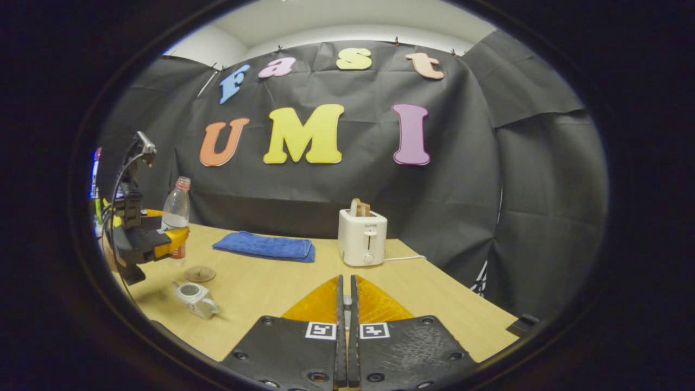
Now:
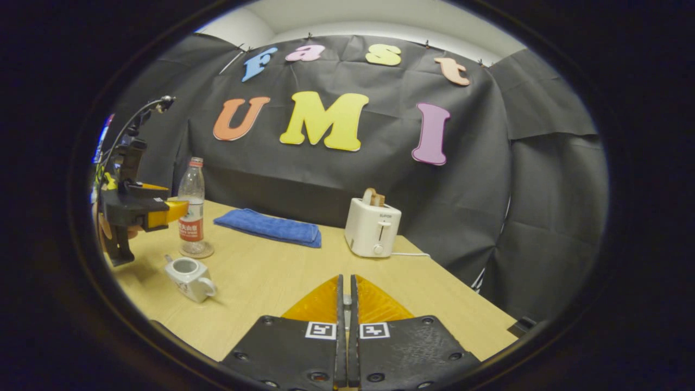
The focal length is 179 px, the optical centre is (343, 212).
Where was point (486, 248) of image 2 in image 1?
[485, 241]
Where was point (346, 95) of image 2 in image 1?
[321, 107]
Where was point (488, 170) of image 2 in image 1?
[475, 162]
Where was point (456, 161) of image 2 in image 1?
[440, 158]
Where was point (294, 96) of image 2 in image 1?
[271, 115]
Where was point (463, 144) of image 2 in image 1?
[446, 140]
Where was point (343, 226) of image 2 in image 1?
[336, 237]
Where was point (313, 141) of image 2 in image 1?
[295, 158]
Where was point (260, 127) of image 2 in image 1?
[243, 149]
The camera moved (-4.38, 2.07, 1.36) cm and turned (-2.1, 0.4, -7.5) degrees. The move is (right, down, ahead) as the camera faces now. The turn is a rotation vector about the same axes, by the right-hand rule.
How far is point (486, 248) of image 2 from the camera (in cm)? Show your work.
Same point in image 1: (485, 241)
Lens distortion: too large to triangulate
Depth by eye ≈ 64.0 cm
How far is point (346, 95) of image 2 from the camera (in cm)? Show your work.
Same point in image 1: (321, 107)
Lens distortion: too large to triangulate
Depth by eye ≈ 59.9 cm
